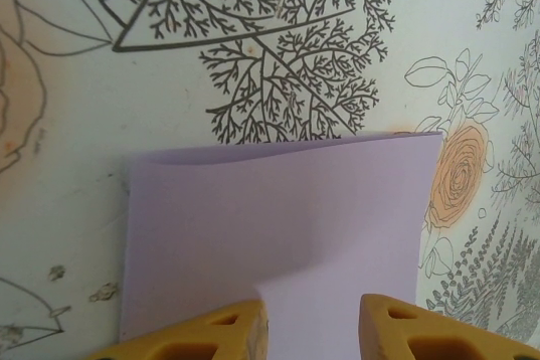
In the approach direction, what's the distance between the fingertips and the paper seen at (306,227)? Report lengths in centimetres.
In the gripper's forward direction, the gap from the tips to the paper seen at (306,227) measures 0.9 cm.

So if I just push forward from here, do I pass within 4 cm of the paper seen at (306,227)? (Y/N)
Y

